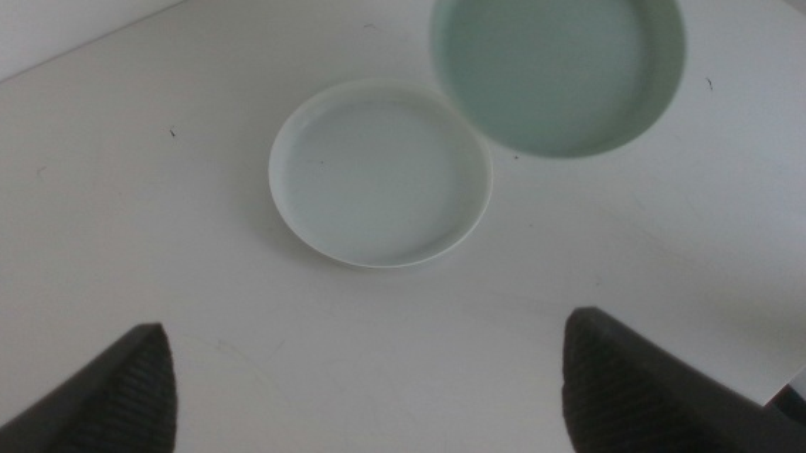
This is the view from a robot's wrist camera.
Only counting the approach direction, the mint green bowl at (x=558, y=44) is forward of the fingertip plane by 37.3 cm.
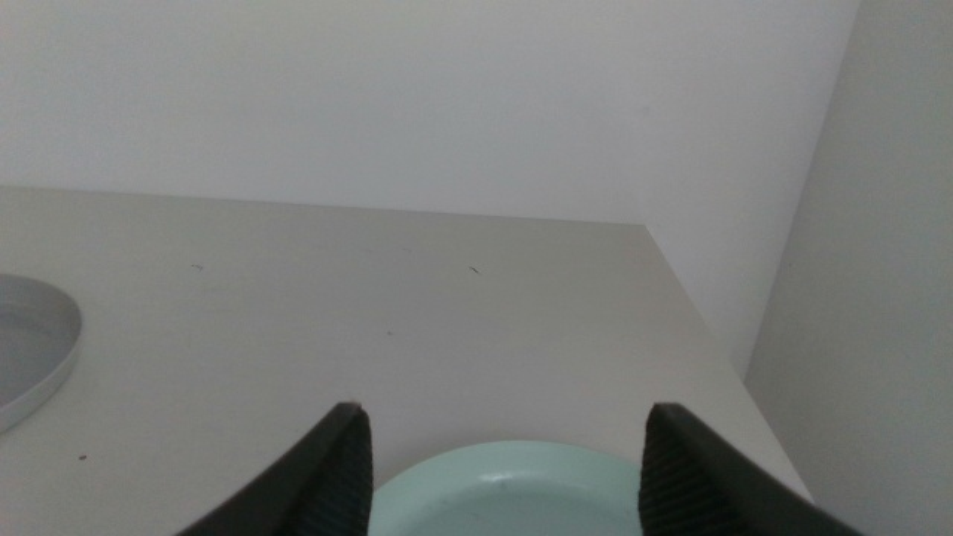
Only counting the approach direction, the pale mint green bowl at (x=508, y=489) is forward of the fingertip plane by 17.2 cm.
